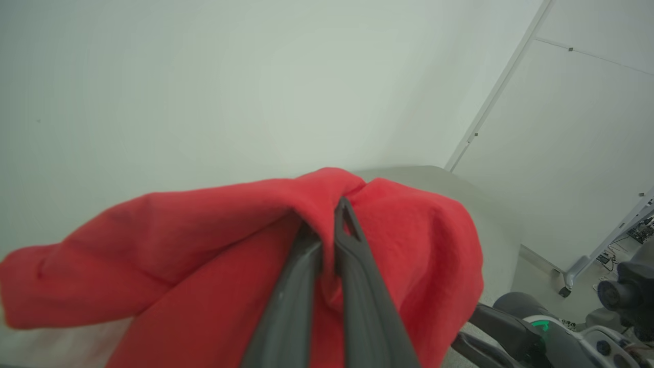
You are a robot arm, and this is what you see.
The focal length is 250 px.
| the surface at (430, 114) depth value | 112.9 centimetres |
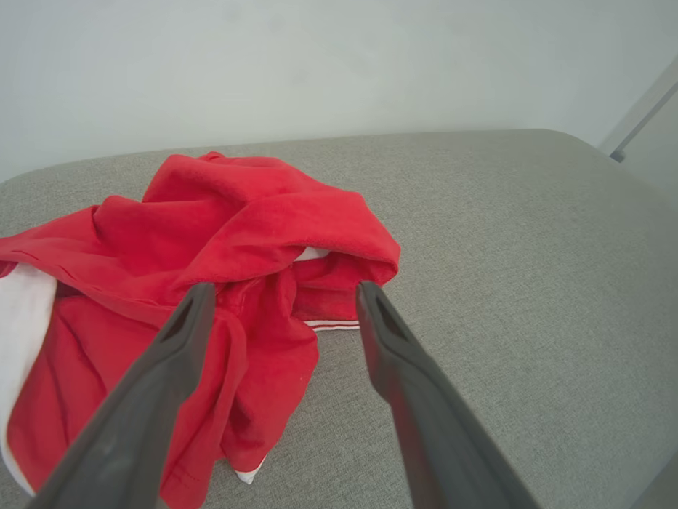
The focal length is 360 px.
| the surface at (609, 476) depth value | 24.5 centimetres |
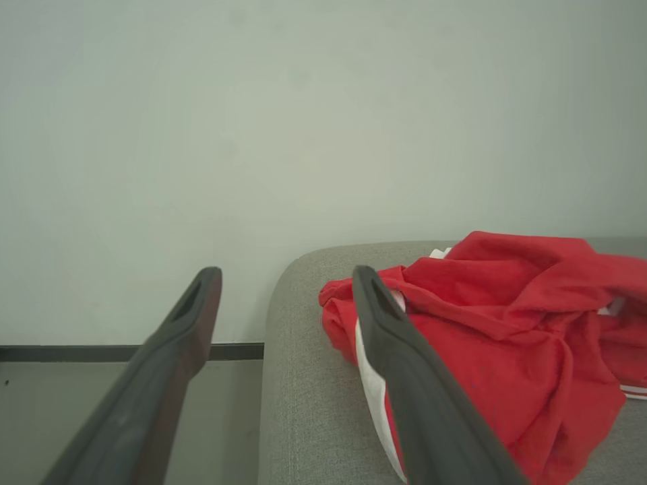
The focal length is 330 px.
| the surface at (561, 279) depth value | 20.8 centimetres |
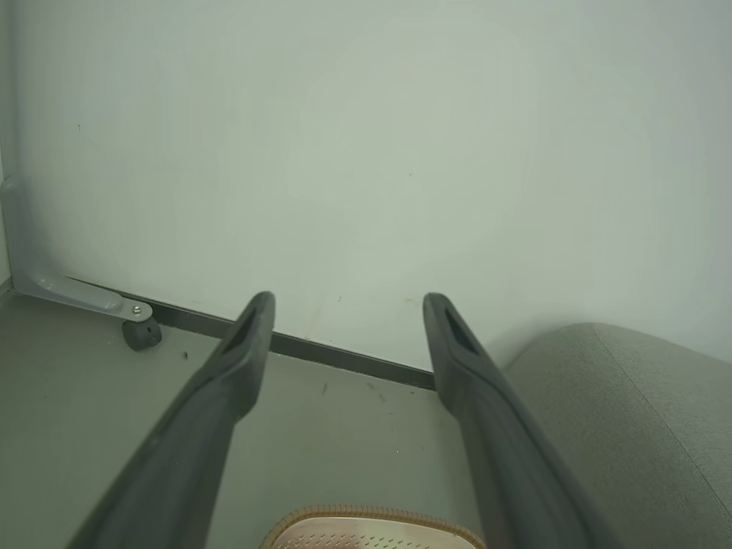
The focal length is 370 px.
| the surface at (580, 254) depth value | 68.0 centimetres |
